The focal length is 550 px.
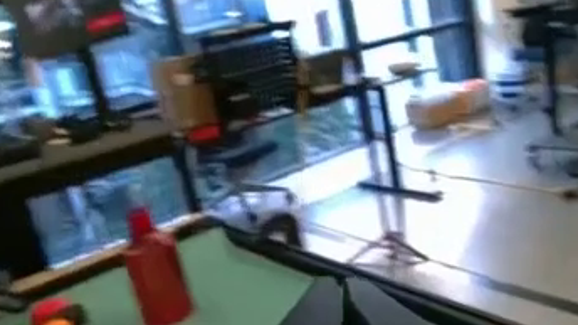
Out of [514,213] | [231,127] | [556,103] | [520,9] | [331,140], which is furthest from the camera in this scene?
[331,140]

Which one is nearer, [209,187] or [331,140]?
[209,187]

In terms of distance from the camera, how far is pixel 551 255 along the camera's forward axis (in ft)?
7.61

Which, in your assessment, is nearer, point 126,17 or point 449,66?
point 126,17

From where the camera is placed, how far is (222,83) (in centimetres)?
244.2

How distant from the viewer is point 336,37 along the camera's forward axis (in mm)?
4726

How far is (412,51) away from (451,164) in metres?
1.62

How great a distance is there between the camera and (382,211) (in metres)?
3.31

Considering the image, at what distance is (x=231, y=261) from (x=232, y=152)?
308.9 cm

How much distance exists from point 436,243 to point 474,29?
11.029ft

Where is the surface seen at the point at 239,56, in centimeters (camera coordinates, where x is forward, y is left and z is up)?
(248.1, 21.9, 46.6)

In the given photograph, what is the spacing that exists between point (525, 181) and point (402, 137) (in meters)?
1.75

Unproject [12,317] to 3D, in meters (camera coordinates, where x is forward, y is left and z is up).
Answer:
(0.664, 0.343, -0.192)

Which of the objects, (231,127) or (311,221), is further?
(311,221)

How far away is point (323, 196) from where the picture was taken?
3875 mm

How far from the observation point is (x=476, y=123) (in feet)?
15.88

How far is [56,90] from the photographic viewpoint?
321.8 cm

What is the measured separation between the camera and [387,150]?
3505 millimetres

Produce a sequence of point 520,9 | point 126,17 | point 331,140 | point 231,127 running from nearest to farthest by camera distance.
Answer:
point 126,17
point 231,127
point 520,9
point 331,140

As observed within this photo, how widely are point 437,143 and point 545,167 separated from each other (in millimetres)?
1182

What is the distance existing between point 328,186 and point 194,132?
5.524 ft

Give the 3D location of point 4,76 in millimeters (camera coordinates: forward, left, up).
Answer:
(3299, 1691, 503)

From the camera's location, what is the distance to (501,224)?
2736 mm
